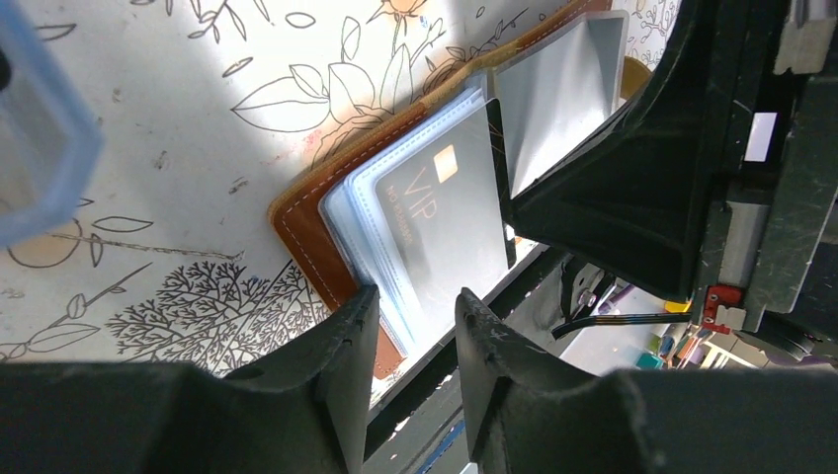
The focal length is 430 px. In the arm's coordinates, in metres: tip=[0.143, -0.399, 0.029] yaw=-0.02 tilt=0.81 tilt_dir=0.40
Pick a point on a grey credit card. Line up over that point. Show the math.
Grey credit card: at (441, 197)
Going straight down, the gripper lands at: (396, 282)
Error right in the image ≈ 0.022 m
Error up in the image ≈ 0.026 m
Image right, in the arm's axes = (cos(yaw), sin(yaw)) = (cos(-0.02), sin(-0.02)) = (1.000, -0.020)
Image up, in the arm's axes = (-sin(yaw), cos(yaw)) = (0.020, 1.000)
Move = error right × image right + error up × image up = 0.022 × (1.000, -0.020) + 0.026 × (0.020, 1.000) = (0.023, 0.026) m
New position = tip + move = (0.143, -0.399) + (0.023, 0.026) = (0.166, -0.373) m
Length of the move = √(0.023² + 0.026²) = 0.035 m
Lined up already (within 0.02 m)? 0.035 ≥ 0.02, so no
